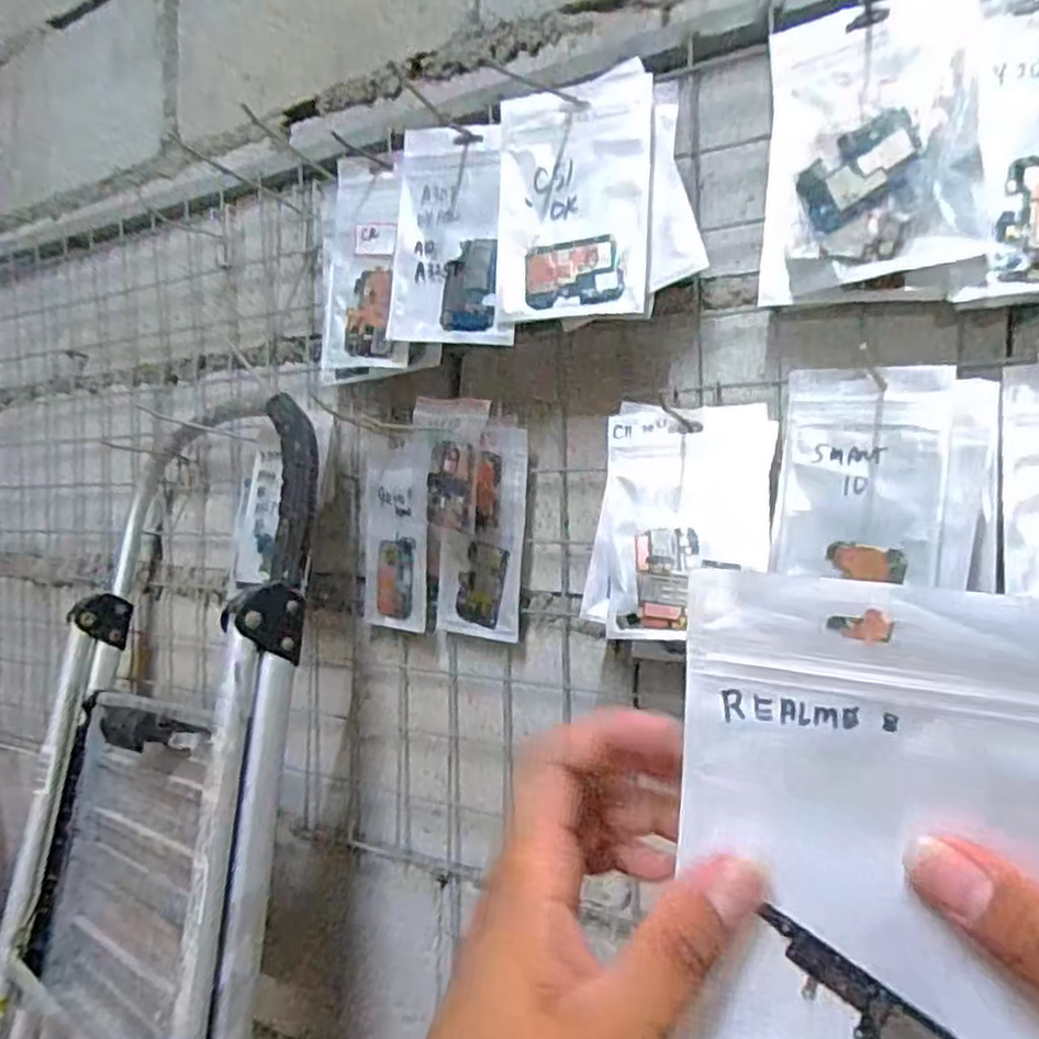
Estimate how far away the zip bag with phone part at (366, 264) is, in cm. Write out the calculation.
Edges: (366, 158), (366, 369)
Actual span ≈ 16.7 cm
Span in the image = 369 - 158 = 211 px
Focal length ≈ 750 px
Distance = focal length × actual span / span in the image = 750 × 16.7 / 211 = 59.4 cm
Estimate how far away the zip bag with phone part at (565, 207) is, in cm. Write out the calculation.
Edges: (618, 65), (613, 317)
Actual span ≈ 17.0 cm
Span in the image = √((618 - 613)² + (317 - 65)²) = 252 px
Distance = focal length × actual span / span in the image = 750 × 17.0 / 252 = 50.6 cm
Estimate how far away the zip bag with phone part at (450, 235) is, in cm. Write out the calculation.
Edges: (447, 127), (447, 344)
Actual span ≈ 15.8 cm
Span in the image = 344 - 127 = 217 px
Distance = focal length × actual span / span in the image = 750 × 15.8 / 217 = 54.6 cm
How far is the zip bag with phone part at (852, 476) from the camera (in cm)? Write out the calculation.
Edges: (862, 369), (862, 579)
Actual span ≈ 11.4 cm
Span in the image = 579 - 369 = 210 px
Distance = focal length × actual span / span in the image = 750 × 11.4 / 210 = 40.7 cm
